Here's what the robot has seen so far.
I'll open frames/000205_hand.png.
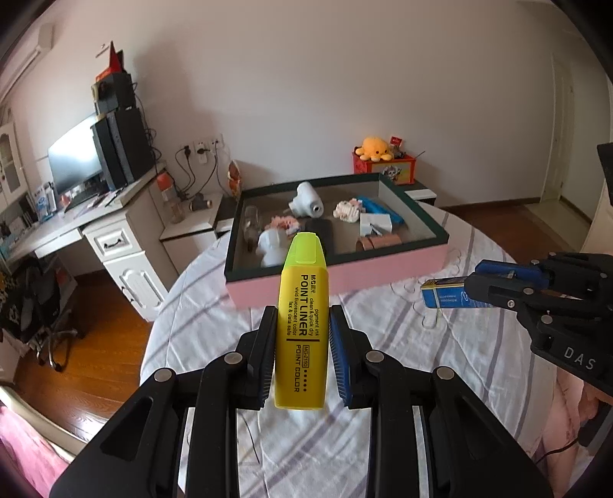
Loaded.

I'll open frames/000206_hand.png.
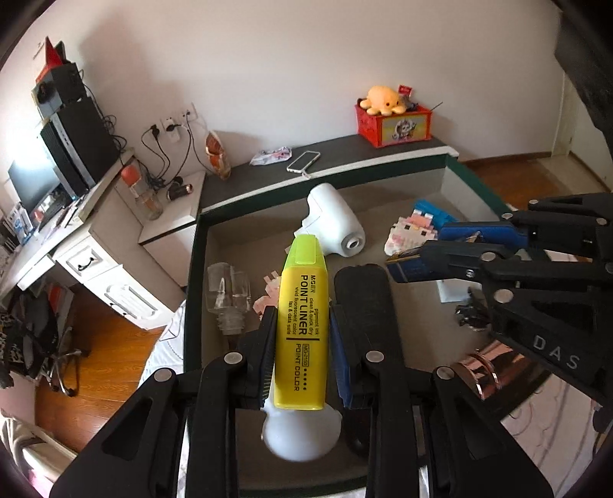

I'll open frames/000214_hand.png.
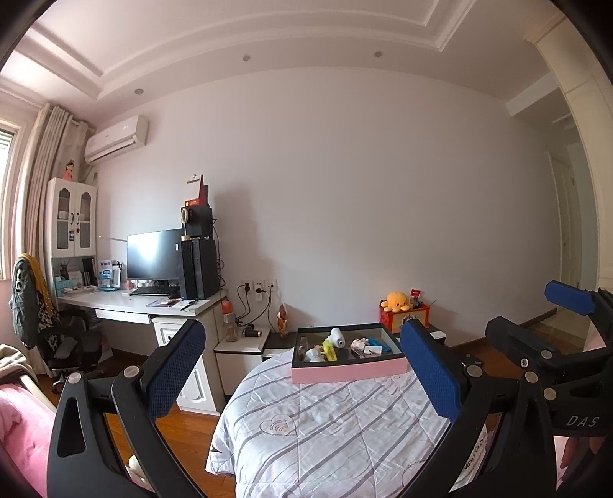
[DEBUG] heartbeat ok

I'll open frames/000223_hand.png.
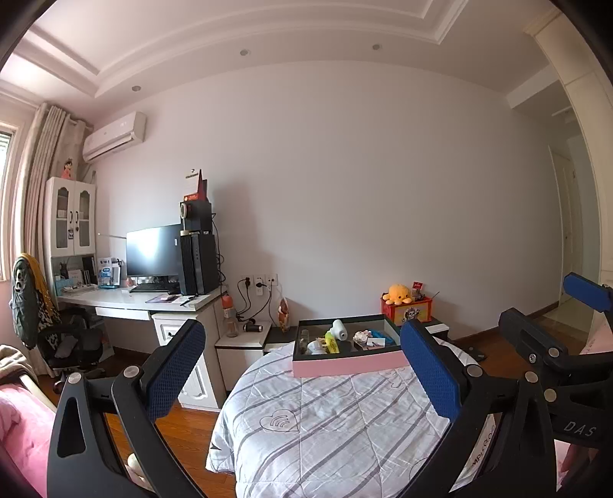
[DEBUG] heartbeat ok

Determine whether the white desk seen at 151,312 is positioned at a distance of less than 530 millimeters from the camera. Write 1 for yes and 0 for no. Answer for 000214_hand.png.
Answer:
0
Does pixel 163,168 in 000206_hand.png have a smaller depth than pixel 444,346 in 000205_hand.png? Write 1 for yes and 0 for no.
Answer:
0
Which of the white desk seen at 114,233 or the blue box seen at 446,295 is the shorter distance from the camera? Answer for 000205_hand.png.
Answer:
the blue box
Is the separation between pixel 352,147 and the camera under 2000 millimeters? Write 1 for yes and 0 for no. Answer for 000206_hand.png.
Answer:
1
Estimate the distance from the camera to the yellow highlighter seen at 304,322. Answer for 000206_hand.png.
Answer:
around 106 millimeters
